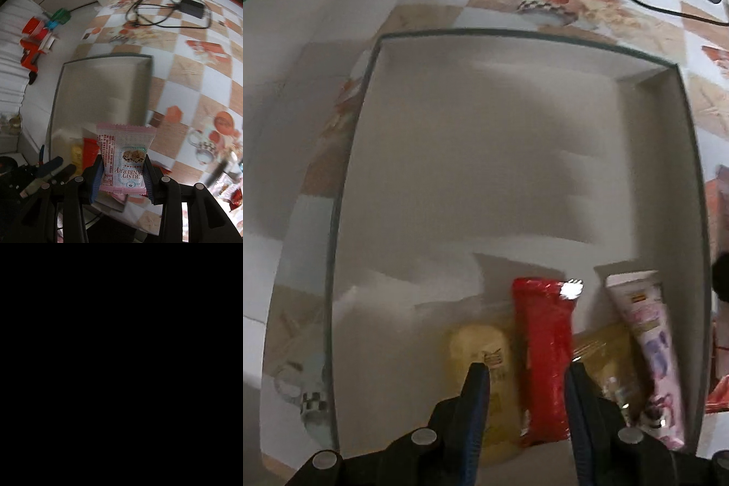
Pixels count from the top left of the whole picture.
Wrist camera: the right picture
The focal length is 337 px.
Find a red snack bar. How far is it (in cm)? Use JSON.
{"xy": [544, 348], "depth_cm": 17.0}
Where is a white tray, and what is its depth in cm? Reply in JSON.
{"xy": [511, 148], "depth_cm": 19.6}
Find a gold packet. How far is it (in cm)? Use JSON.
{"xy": [606, 353], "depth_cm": 18.2}
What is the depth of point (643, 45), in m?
0.22
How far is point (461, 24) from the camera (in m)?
0.20
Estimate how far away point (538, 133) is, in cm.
19.8
